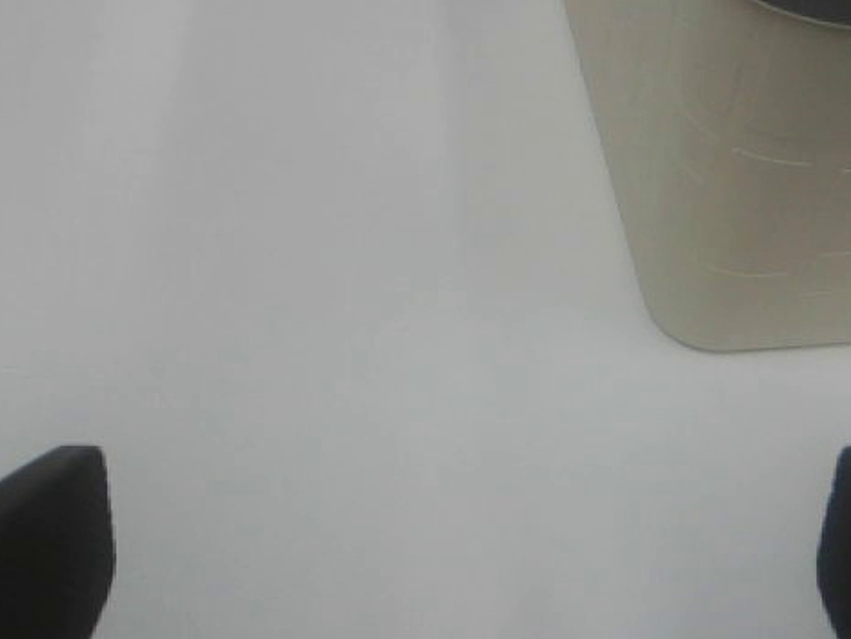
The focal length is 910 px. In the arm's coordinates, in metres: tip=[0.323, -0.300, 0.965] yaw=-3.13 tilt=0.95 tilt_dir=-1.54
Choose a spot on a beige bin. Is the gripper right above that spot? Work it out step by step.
Beige bin: at (813, 179)
Spot straight below the gripper: below the image
Offset right in the image ≈ 0.123 m
Offset up in the image ≈ 0.164 m
Image right, in the arm's axes = (cos(yaw), sin(yaw)) = (cos(-3.13), sin(-3.13)) = (-1.000, -0.012)
Image up, in the arm's axes = (-sin(yaw), cos(yaw)) = (0.012, -1.000)
Move = offset right · image right + offset up · image up = 0.123 · (-1.000, -0.012) + 0.164 · (0.012, -1.000) = (-0.121, -0.165) m
Target = tip + move = (0.323, -0.300) + (-0.121, -0.165) = (0.202, -0.465) m
Distance to move = √((-0.121)² + (-0.165)²) = 0.205 m
Lined up (within 0.02 m)? 0.205 ≥ 0.02, so no
